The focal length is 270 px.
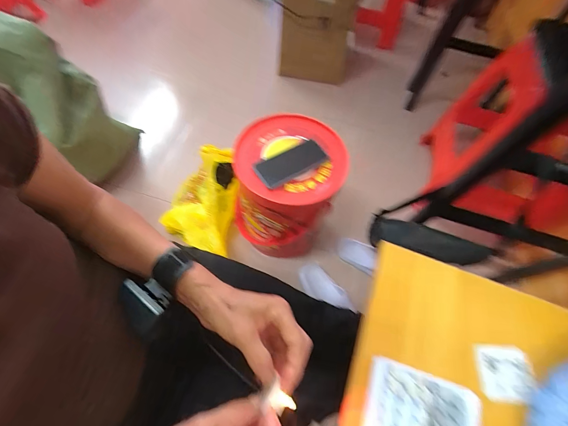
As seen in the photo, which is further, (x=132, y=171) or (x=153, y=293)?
(x=132, y=171)

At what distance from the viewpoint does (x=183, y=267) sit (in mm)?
283

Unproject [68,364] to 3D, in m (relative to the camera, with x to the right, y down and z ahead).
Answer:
(-0.196, 0.138, 0.248)

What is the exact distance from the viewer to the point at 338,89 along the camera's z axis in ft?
4.050

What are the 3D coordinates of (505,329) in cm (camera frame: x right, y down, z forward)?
(25.4, 13.4, 31.3)

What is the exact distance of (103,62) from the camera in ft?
4.840

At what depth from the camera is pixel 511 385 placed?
28.7 cm

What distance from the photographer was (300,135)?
25.19 inches

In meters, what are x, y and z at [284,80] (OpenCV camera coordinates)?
(0.004, -0.631, 1.296)

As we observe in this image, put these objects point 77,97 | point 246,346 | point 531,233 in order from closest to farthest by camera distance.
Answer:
point 246,346, point 531,233, point 77,97

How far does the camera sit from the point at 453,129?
3.707ft

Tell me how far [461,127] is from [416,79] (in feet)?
1.317

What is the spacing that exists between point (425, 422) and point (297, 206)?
0.381m

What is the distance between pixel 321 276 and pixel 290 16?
937mm

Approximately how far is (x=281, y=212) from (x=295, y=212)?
1.26 inches

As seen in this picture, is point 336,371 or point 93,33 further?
point 93,33

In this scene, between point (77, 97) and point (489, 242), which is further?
point (77, 97)

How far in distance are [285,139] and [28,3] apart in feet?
4.822

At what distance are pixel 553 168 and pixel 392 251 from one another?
1.096 feet

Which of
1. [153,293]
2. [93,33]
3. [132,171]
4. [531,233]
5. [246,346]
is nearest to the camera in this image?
[246,346]

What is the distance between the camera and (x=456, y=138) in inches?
45.10

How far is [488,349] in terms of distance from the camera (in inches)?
12.02

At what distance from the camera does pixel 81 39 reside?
4.668ft
